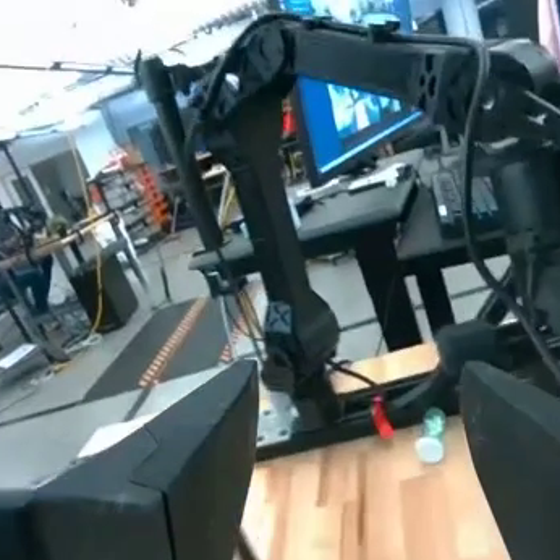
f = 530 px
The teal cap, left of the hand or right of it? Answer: right
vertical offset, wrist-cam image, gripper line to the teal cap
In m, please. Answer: 0.264 down
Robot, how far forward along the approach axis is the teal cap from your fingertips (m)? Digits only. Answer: 0.348
